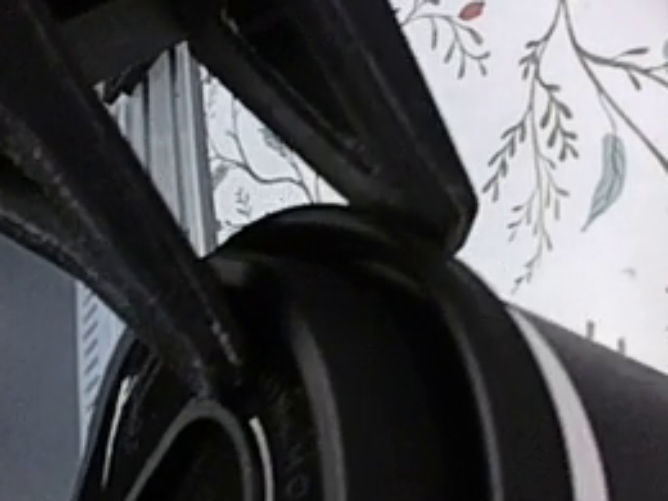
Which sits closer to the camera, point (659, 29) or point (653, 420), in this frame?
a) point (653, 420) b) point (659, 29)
a
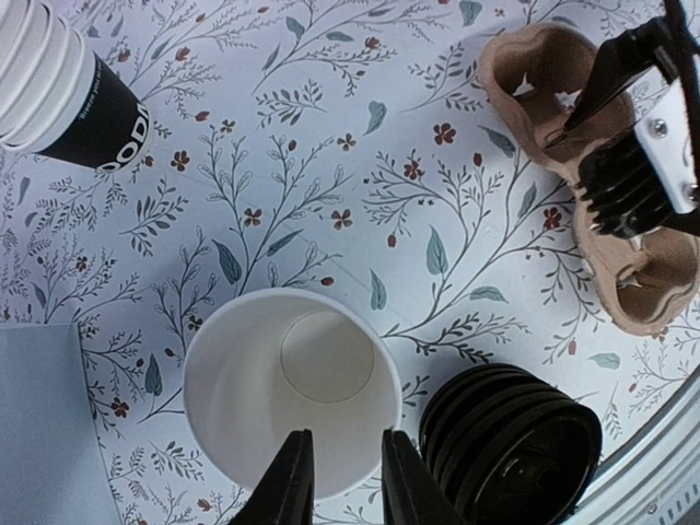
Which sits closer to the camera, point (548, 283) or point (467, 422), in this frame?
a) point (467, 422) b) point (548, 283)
a
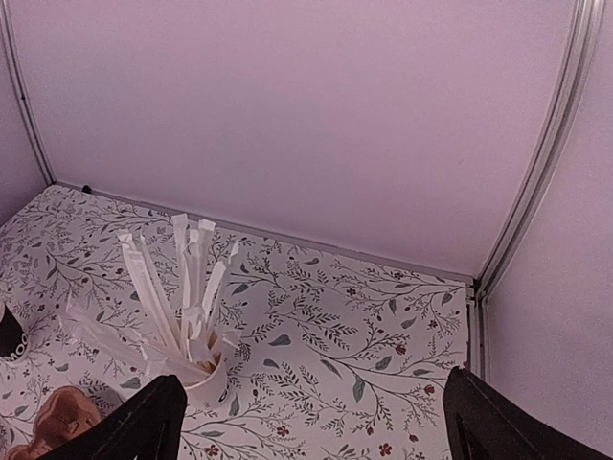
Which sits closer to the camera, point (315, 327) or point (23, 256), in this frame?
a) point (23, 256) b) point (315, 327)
b
